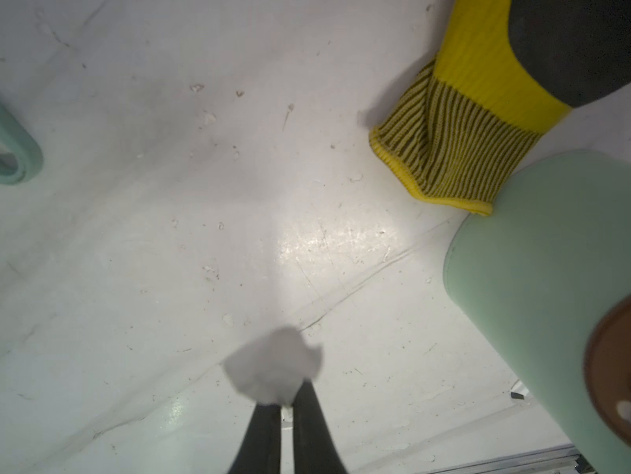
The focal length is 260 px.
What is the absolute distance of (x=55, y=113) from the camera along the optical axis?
8.9cm

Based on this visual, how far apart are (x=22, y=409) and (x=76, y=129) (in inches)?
7.75

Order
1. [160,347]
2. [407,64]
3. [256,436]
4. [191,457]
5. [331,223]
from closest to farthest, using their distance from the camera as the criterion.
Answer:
1. [256,436]
2. [407,64]
3. [331,223]
4. [160,347]
5. [191,457]

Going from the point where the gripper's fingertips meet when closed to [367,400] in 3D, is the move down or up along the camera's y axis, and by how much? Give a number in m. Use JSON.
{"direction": "down", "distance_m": 0.079}

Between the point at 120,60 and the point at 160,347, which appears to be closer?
the point at 120,60

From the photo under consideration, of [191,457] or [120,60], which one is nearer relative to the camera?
[120,60]

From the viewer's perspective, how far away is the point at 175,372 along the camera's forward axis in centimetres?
17.1

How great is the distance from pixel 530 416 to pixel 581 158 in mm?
285

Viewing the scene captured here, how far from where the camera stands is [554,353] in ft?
0.363

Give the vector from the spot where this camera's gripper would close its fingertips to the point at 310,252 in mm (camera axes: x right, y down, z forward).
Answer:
(6, -42, 47)

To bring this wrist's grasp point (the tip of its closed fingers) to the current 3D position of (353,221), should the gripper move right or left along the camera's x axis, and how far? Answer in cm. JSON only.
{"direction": "right", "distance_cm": 2.8}

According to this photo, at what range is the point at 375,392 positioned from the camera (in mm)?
226

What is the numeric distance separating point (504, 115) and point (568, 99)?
2.1 cm

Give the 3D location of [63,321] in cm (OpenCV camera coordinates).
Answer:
(-13.9, 4.4, 13.4)

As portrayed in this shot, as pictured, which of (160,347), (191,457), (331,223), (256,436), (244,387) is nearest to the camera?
(256,436)

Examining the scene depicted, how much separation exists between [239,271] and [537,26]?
14.6 cm

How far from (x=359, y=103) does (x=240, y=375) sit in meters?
0.176

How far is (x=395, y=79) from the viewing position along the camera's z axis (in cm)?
10.8

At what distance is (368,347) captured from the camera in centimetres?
19.3

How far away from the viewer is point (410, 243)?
15.3cm

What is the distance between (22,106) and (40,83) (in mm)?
11

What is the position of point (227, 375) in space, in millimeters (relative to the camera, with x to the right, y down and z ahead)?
(-62, 91, 182)

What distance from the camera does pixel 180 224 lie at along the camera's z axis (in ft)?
0.393

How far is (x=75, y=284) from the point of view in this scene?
12.5 centimetres

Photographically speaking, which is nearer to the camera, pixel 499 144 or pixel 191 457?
pixel 499 144

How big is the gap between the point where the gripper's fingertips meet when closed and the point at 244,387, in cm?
11.9

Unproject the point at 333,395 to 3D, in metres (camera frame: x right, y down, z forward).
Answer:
(0.013, 0.119, 0.218)
